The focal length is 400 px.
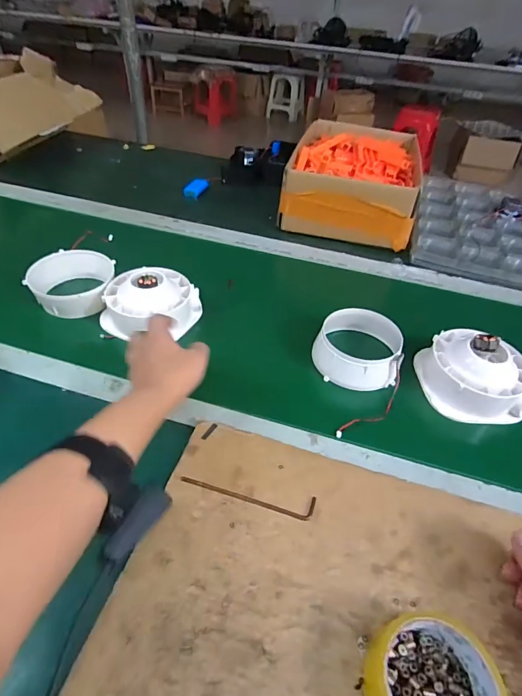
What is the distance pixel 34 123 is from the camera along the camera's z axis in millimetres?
1027

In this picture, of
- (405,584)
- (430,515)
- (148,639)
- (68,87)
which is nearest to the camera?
(148,639)

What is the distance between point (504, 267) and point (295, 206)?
0.432m

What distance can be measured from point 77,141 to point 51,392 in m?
0.994

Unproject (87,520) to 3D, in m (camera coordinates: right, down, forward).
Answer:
(-0.127, 0.126, 0.289)

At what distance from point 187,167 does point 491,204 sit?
0.769 metres

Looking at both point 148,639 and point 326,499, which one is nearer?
point 148,639

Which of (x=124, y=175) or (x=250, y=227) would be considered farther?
(x=124, y=175)

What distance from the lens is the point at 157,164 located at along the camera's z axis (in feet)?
3.464

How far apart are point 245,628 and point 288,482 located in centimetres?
13.7

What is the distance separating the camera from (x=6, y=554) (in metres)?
0.237

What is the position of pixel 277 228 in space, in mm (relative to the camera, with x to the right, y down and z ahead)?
(36, -259, 860)

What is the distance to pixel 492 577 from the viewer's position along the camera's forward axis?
371mm

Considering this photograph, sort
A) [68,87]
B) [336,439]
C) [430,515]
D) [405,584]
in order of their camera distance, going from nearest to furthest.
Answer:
1. [405,584]
2. [430,515]
3. [336,439]
4. [68,87]

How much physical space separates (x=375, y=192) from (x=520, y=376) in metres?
0.420

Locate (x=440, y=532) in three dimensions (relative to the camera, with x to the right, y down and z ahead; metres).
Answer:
(0.185, 0.189, 0.406)

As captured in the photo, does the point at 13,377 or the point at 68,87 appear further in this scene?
the point at 68,87

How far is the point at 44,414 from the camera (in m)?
0.490

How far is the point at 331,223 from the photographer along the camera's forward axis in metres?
0.803

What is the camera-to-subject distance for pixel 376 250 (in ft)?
2.702

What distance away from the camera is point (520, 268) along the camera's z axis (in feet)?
2.548

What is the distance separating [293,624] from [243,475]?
5.58 inches

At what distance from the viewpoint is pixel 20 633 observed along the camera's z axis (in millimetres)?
236
